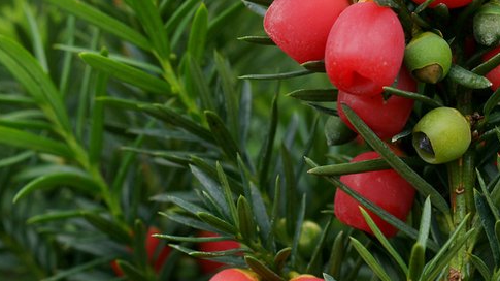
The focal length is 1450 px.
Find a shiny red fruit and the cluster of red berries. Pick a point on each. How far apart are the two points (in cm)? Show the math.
Shiny red fruit: pixel (365, 50), depth: about 18.3 cm
Cluster of red berries: pixel (429, 53), depth: about 18.8 cm
Gap in the image plane: about 0.8 cm
Depth gap = 18.8 - 18.3 = 0.5 cm
Straight-line distance = sqrt(gap in the image plane^2 + depth gap^2) = sqrt(0.8^2 + 0.5^2) = 0.9 cm
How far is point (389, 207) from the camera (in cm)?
20.2
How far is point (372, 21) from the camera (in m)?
0.185
